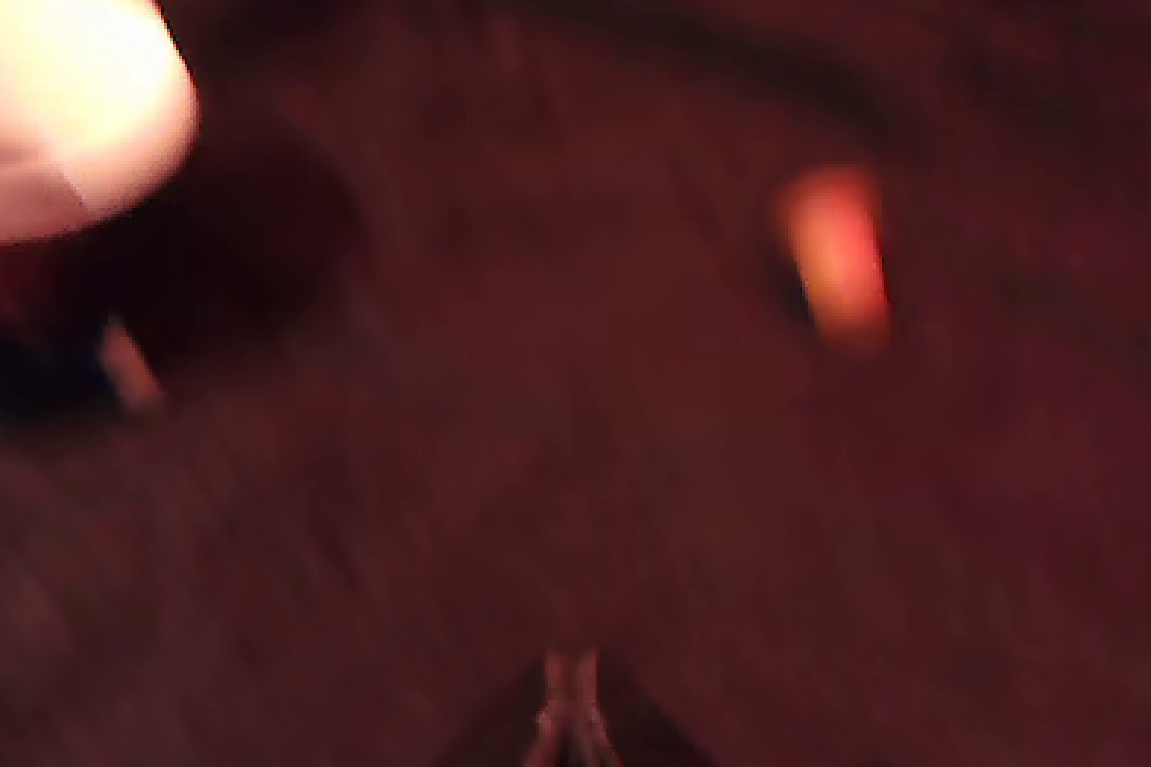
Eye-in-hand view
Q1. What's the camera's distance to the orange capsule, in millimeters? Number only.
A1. 368

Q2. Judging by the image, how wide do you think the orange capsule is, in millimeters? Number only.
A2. 28

